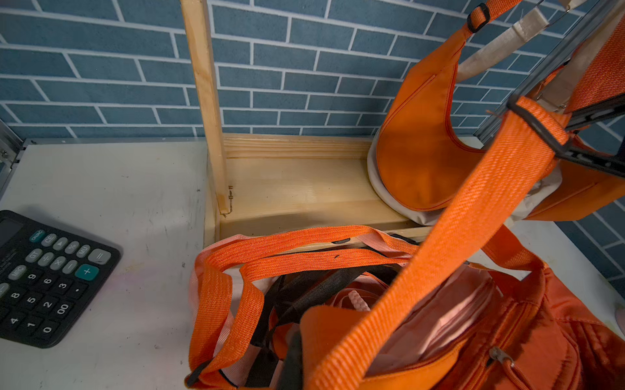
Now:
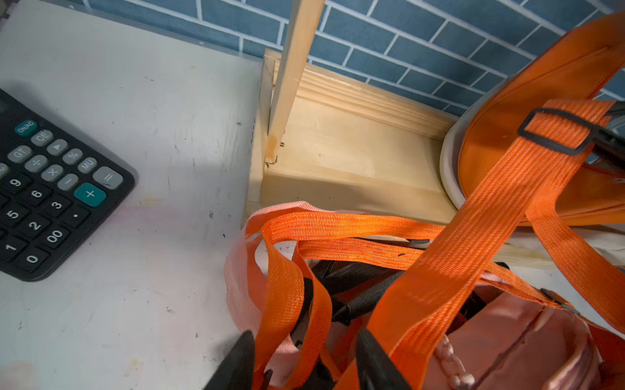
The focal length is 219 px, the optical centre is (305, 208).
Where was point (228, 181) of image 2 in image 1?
[194, 236]
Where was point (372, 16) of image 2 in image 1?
[285, 88]
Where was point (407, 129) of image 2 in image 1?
[337, 158]
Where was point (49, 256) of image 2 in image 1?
[59, 324]
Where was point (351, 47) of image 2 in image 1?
[278, 111]
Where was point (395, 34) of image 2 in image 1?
[307, 95]
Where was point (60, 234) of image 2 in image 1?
[66, 306]
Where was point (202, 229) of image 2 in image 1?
[177, 278]
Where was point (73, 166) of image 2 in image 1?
[73, 254]
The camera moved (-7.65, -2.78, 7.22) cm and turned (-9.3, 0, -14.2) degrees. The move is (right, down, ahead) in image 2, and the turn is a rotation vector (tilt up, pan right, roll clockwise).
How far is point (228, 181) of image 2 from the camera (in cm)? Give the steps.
Same point in image 1: (194, 236)
Lens distortion: small
Without the rotation = (194, 236) rotated by (9.3, 0, 14.2) degrees = (195, 173)
Parallax in x = 195 − 228 = -33 px
Pixels from centre = 195 − 305 = -110 px
Depth = (focal length × move right − pixels from centre × move ahead) / parallax = (219 × (-7.65) − (-110) × 7.22) / (-33) = (-1675.35 − (-794.2)) / (-33) = -881.15 / (-33) = 26.7 cm
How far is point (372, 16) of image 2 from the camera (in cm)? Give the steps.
Same point in image 1: (285, 88)
Lens distortion: small, but non-square pixels can throw off triangulation
Estimated depth ≈ 32.7 cm
